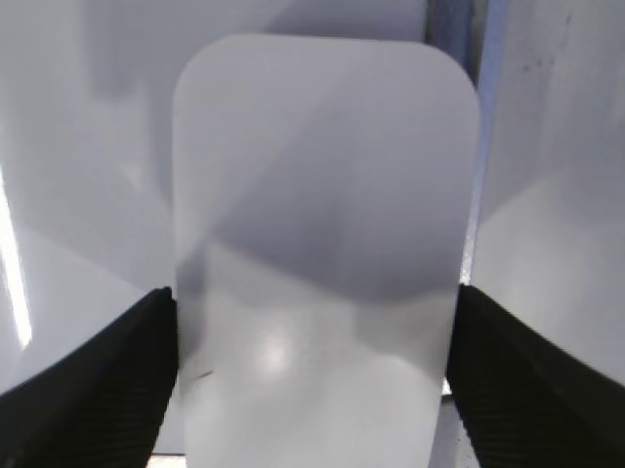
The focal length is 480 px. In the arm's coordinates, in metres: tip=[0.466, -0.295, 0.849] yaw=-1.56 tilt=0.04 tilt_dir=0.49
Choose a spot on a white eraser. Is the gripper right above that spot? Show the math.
White eraser: pixel (322, 244)
Where the gripper would land: (310, 316)
Error right in the image ≈ 0.002 m
Error up in the image ≈ 0.027 m
Image right, in the arm's axes = (cos(yaw), sin(yaw)) = (cos(-1.56), sin(-1.56)) = (0.011, -1.000)
Image up, in the arm's axes = (-sin(yaw), cos(yaw)) = (1.000, 0.011)
Move = error right × image right + error up × image up = 0.002 × (0.011, -1.000) + 0.027 × (1.000, 0.011) = (0.027, -0.002) m
Goal = tip + move = (0.466, -0.295) + (0.027, -0.002) = (0.493, -0.297) m
Distance to move = √(0.027² + (-0.002)²) = 0.027 m
Lined up (within 0.02 m)? 0.027 ≥ 0.02, so no
